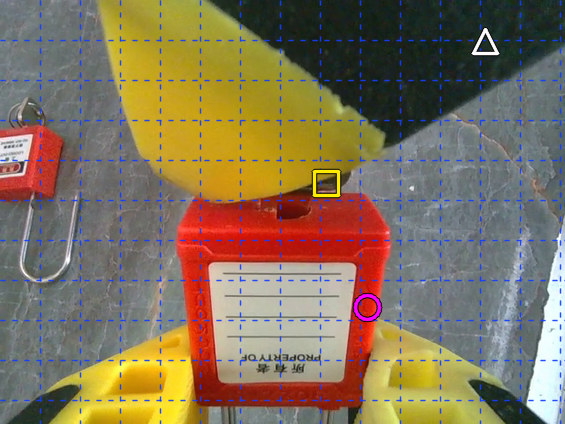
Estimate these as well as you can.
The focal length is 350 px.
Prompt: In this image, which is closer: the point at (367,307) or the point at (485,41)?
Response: The point at (485,41).

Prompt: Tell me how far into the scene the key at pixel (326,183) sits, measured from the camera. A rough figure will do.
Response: Approx. 5 centimeters.

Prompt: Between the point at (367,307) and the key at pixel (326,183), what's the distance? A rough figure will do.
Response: Approx. 3 centimeters.

